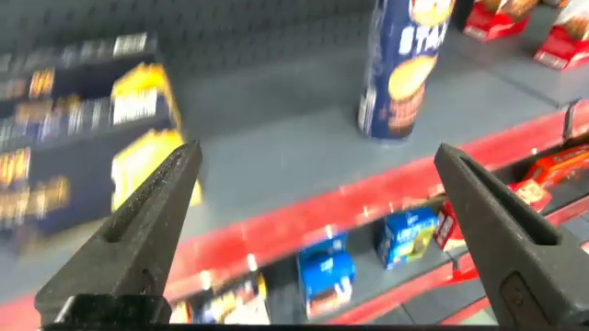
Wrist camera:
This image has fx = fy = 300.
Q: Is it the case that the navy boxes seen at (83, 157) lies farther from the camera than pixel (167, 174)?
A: yes
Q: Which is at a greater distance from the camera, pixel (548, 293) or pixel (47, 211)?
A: I think pixel (47, 211).
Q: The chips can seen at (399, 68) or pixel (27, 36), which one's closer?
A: The chips can seen at (399, 68), I think.
